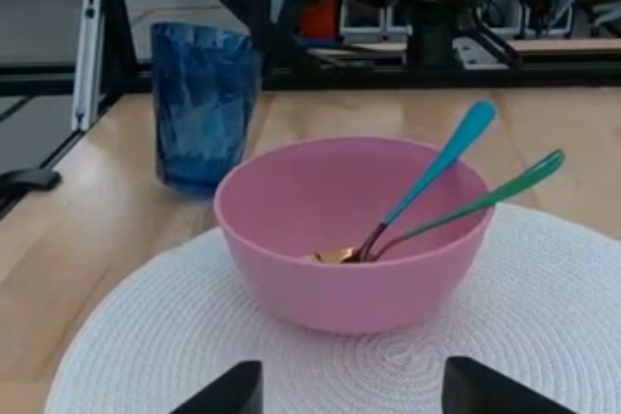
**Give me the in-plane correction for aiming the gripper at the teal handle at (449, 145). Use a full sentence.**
To line the gripper up with the teal handle at (449, 145), it should move 81 millimeters right and 7 millimeters up.

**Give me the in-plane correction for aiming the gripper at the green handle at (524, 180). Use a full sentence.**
To line the gripper up with the green handle at (524, 180), it should move 101 millimeters right and 0 millimeters up.

